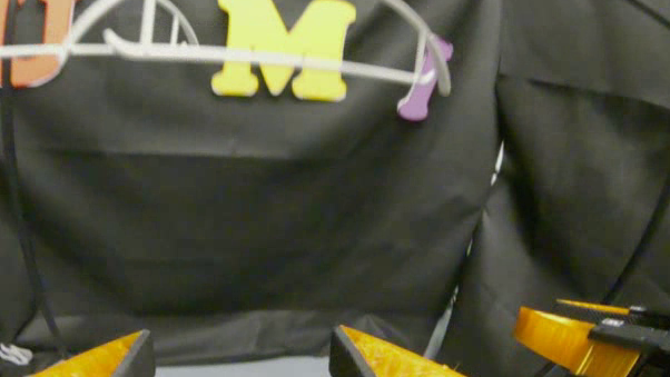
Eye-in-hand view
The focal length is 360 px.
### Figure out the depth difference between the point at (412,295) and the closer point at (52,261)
Roughly 0.442 meters.

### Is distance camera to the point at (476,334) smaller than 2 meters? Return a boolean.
True

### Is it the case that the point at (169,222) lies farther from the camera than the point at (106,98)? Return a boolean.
True

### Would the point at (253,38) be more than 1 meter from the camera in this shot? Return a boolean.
False

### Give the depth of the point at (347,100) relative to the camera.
Roughly 0.797 meters.

